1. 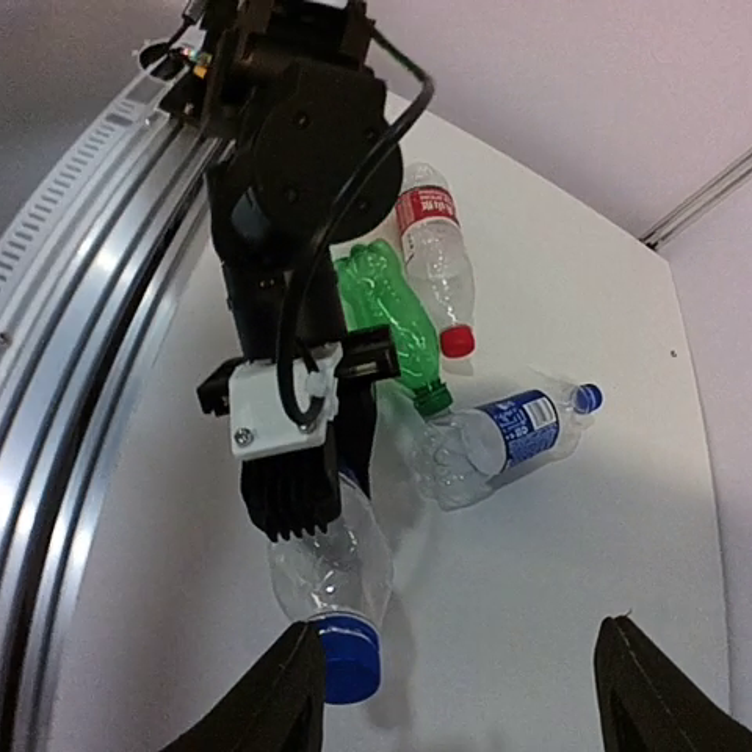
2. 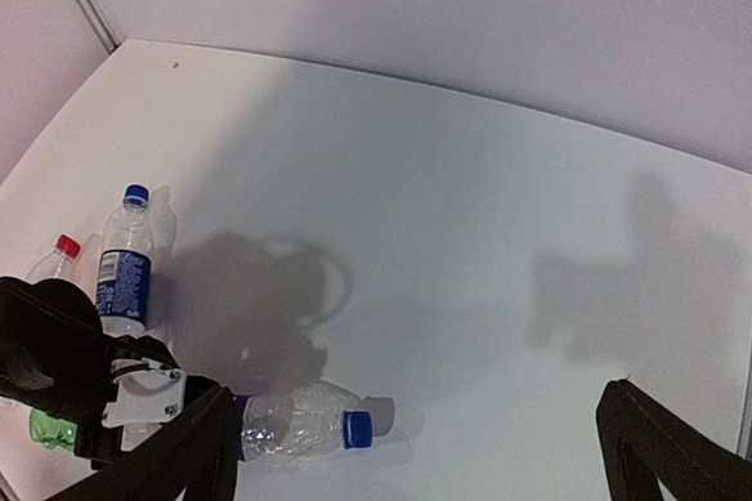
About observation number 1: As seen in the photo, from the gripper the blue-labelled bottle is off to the right.
